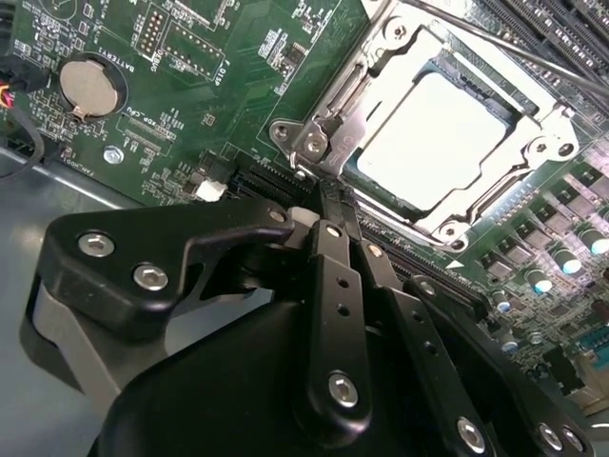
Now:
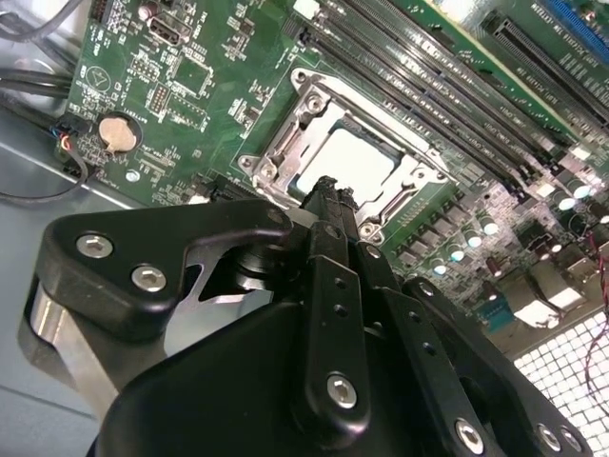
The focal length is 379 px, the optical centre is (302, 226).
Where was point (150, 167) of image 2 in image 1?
[139, 141]
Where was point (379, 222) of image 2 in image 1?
[466, 219]
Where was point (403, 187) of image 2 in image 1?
[512, 166]
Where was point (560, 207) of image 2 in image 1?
out of view
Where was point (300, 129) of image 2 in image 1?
[369, 75]
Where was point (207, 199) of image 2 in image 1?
[222, 189]
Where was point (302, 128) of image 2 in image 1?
[372, 73]
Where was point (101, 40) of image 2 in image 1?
out of view
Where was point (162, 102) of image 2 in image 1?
[157, 36]
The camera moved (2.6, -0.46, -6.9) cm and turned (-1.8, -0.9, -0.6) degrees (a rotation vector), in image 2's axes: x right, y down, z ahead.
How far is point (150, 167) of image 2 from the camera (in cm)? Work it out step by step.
In image 1: (139, 141)
Lens distortion: small
Corrected for the turn = (139, 141) rotated by (1.8, 0.9, 0.6) degrees = (146, 127)
Parallax in y = 127 - 167 = -40 px
Pixels from centre = 127 - 226 = -99 px
Depth = (focal length * move down - pixels from centre * move ahead) / parallax = (379 * (-0.46) - (-99) * (-6.9)) / (-40) = (-174.34 - 683.1) / (-40) = -857.44 / (-40) = 21.4 cm
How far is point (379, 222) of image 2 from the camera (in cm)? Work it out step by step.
In image 1: (466, 219)
Lens distortion: small
Corrected for the turn = (466, 219) rotated by (1.8, 0.9, 0.6) degrees = (473, 209)
Parallax in x = 473 - 379 = 94 px
Pixels from centre = 473 - 302 = 171 px
Depth = (focal length * move right - pixels from centre * move ahead) / parallax = (379 * 2.6 - 171 * (-6.9)) / 94 = (985.4 - (-1179.9)) / 94 = 2165.3 / 94 = 23.0 cm
